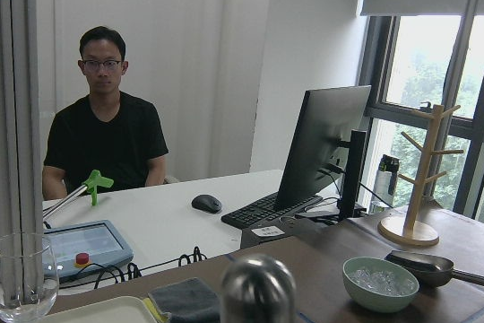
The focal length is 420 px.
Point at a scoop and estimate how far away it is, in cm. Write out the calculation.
Position in the image: (435, 270)
Opposite edges: (443, 284), (449, 260)
Apparent size = √((449 - 443)² + (284 - 260)²) = 25 px
Physical size ≈ 5.1 cm
Distance = focal length × physical size / apparent size = 420 × 5.1 / 25 = 85.7 cm
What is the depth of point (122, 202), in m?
1.386
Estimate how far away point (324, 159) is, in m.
1.202
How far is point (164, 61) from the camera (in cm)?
281.1
